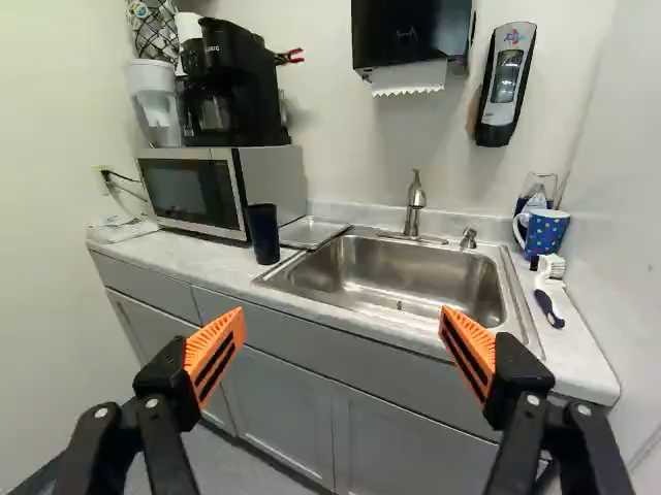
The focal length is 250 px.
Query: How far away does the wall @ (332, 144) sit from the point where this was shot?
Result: About 95.6 cm
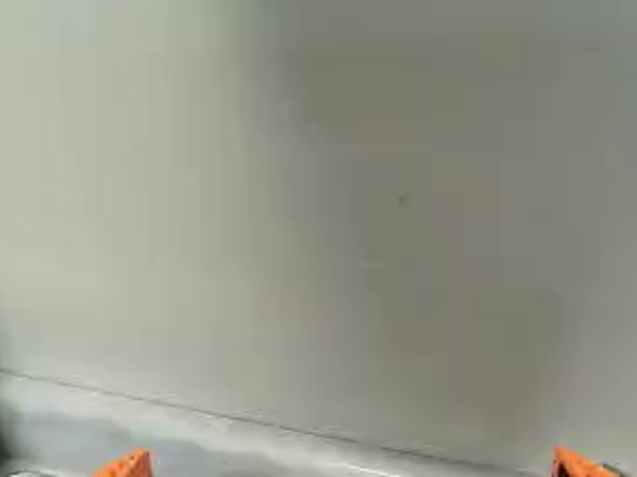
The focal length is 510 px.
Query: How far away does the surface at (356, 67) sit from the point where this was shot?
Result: About 26.7 cm
